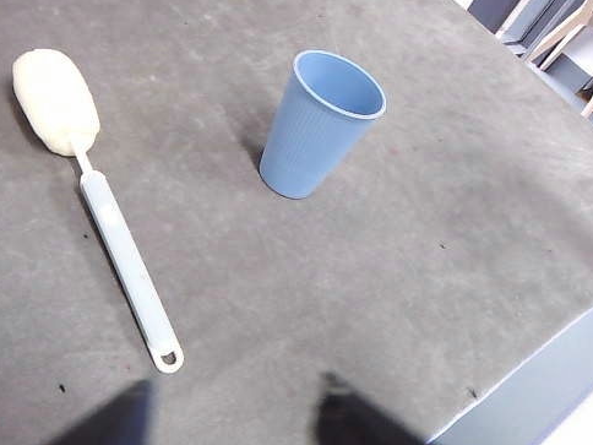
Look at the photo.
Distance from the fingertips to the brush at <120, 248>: 0.28 m.
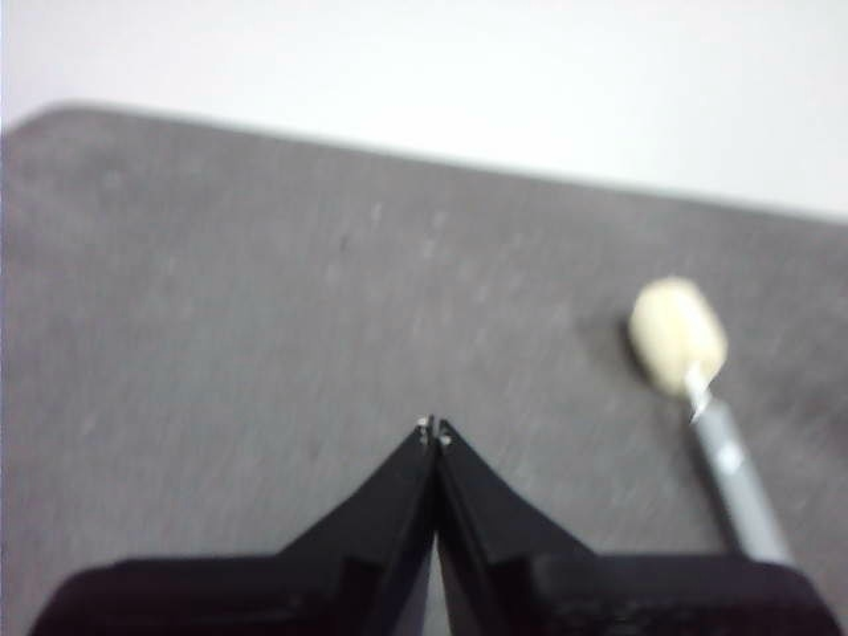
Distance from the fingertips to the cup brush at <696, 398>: 0.31 m.
